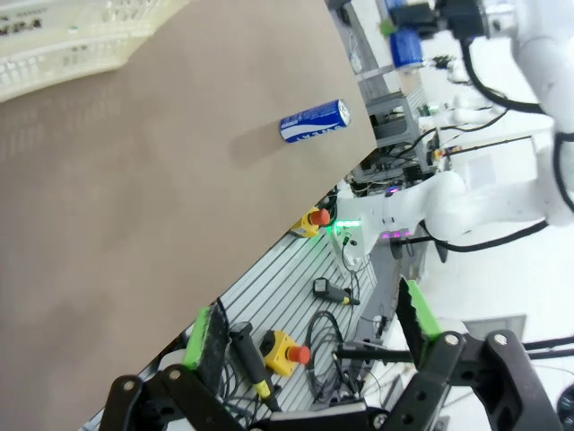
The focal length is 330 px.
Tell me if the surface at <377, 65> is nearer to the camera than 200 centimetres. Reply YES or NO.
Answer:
NO
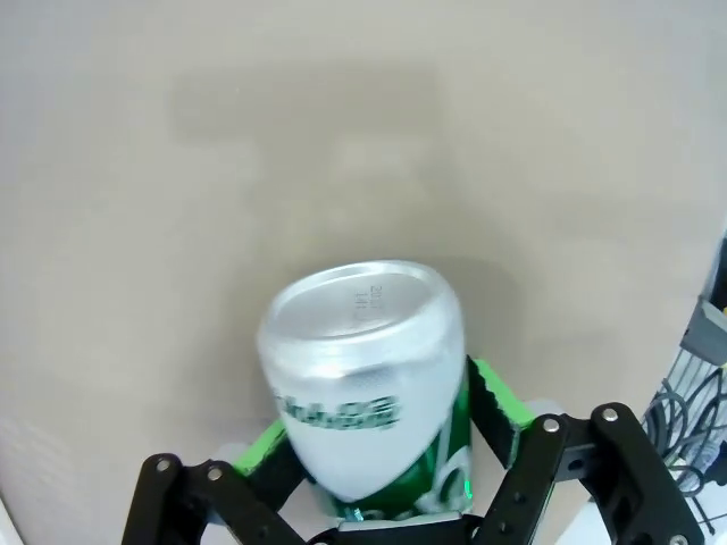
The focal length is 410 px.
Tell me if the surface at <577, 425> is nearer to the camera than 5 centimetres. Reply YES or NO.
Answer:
NO
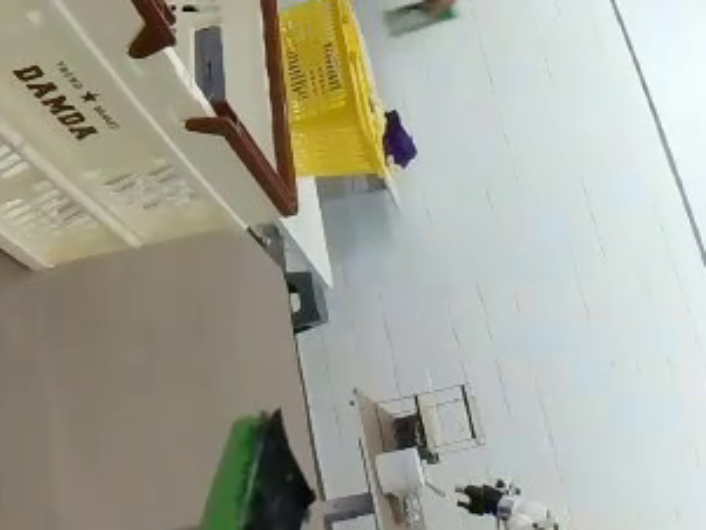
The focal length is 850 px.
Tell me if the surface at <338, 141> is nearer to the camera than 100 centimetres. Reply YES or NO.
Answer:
NO
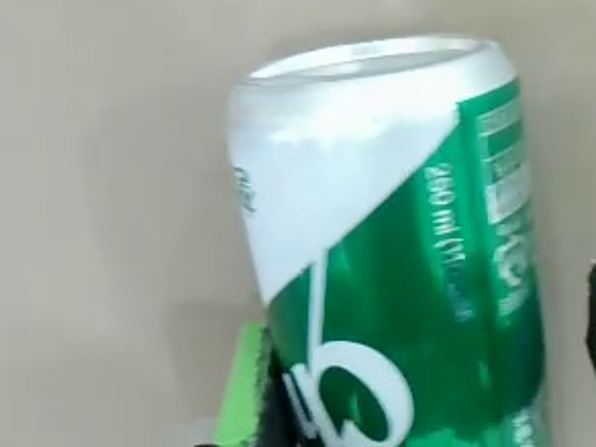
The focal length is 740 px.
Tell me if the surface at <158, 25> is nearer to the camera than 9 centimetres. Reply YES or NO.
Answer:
NO
